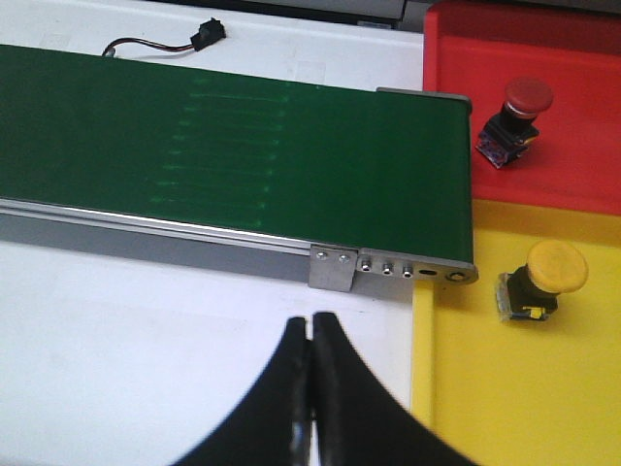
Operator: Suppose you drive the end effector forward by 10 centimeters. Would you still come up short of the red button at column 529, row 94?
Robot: Yes
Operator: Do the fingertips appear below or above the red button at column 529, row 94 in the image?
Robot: Below
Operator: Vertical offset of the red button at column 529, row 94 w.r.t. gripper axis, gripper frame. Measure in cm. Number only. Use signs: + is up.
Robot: 3
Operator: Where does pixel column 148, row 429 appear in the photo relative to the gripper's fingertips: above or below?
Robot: Below
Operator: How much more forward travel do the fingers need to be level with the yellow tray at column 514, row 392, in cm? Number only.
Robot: 17
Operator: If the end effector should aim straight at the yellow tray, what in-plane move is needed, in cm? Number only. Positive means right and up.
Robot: 14, -16
